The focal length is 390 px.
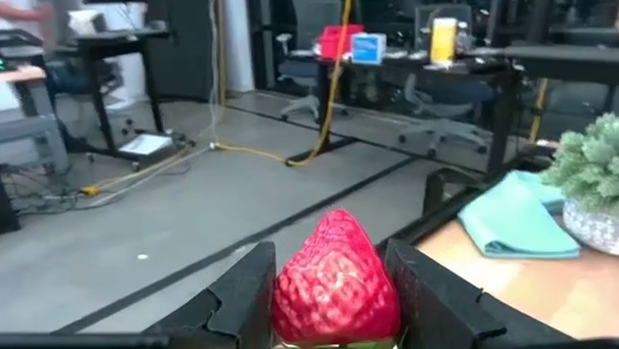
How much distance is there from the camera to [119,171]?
9.845 feet

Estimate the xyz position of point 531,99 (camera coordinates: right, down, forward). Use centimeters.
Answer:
(119.9, -40.4, 215.0)

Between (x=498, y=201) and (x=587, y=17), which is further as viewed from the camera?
(x=587, y=17)

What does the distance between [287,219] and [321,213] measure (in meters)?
0.20

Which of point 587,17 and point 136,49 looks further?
point 136,49

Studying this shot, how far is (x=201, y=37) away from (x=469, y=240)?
14.446ft

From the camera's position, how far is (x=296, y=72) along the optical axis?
346.3 centimetres

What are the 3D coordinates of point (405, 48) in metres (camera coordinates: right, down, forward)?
(0.549, -0.719, 2.286)

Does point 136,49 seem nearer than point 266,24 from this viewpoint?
Yes

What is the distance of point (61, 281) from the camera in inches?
69.80

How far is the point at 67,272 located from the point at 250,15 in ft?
12.40

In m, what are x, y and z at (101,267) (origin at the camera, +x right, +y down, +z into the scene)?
(-1.032, 0.461, 1.863)

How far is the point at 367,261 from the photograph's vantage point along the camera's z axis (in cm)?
8.7

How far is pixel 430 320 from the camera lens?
74 millimetres

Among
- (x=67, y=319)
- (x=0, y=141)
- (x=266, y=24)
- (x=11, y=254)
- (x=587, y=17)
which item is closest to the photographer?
(x=587, y=17)

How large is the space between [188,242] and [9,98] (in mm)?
1702

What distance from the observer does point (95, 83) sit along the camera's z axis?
116.25 inches

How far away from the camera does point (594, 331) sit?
1.075 feet

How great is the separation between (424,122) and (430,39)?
4.709 feet

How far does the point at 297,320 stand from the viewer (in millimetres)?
79

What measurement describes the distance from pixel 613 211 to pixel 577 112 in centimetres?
219.4

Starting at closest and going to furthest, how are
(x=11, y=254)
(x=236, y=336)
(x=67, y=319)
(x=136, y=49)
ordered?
(x=236, y=336), (x=67, y=319), (x=11, y=254), (x=136, y=49)

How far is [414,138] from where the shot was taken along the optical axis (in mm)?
3343
